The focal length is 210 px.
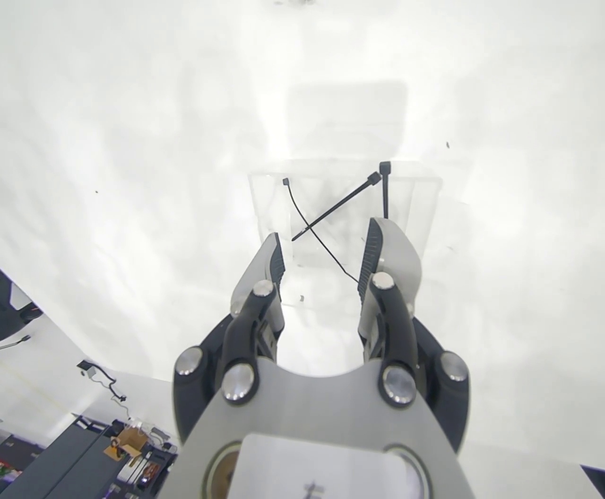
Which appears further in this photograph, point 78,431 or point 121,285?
point 78,431

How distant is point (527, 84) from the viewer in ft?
0.33

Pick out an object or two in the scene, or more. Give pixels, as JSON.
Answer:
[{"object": "clear rectangular tray", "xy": [424, 202]}]

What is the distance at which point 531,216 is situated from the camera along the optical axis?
0.13 m

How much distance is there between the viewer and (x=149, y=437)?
11.309 ft

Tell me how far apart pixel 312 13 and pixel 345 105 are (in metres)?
0.04

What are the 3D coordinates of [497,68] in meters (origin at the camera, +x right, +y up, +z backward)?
(0.086, 0.080, -0.102)

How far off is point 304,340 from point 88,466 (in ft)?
20.66

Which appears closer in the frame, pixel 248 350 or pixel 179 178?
pixel 248 350

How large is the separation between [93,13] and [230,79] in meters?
0.10

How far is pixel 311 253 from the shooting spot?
174 millimetres

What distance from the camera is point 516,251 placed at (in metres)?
0.14

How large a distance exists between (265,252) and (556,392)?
27.7cm

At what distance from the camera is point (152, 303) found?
261 millimetres

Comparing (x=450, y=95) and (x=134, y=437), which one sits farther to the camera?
(x=134, y=437)

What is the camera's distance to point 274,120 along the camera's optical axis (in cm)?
13.5

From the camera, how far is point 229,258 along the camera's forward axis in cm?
19.8

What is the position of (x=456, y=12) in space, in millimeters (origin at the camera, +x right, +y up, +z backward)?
(63, 102, -96)
